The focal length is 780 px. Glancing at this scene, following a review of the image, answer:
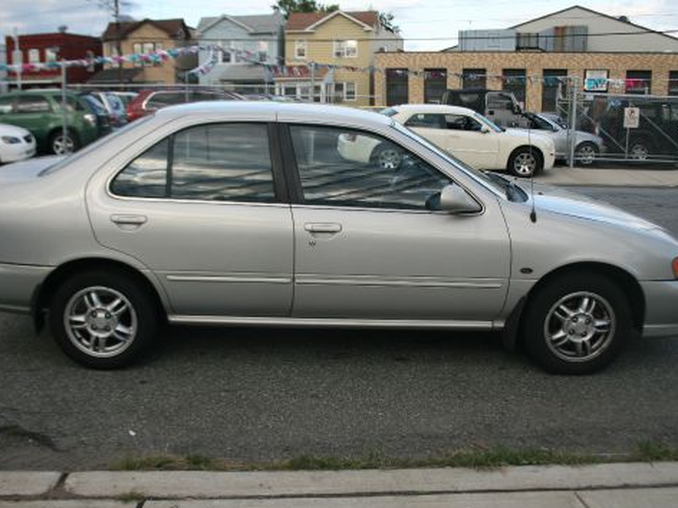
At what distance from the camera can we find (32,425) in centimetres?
404

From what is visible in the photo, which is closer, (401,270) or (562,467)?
(562,467)

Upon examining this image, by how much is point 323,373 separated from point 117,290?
1.35m

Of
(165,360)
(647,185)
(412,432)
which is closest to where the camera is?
(412,432)

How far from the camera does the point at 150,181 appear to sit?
4.66m

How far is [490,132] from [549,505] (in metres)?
13.5

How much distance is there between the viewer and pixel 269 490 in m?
3.34

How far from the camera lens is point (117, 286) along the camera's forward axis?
4599 mm

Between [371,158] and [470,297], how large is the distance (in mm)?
1031

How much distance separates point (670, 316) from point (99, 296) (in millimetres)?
3474

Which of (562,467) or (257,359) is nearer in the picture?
(562,467)

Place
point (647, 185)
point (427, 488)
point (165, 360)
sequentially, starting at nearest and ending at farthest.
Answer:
point (427, 488), point (165, 360), point (647, 185)

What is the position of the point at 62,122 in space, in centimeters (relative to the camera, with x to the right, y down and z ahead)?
(-634, -301, 1777)

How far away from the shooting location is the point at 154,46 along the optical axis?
63.4 meters

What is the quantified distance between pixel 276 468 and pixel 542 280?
81.8 inches

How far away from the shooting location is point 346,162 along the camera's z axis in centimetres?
474

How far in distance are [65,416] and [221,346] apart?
1313 mm

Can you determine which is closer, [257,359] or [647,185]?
[257,359]

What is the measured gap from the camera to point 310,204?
464 centimetres

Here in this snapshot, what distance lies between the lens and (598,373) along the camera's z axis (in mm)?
4925

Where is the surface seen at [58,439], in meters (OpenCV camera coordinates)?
(-1.41, 0.94, 3.89)

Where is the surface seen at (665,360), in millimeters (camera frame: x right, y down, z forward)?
(2166, 710, 5250)

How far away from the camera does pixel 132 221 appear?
4.54m
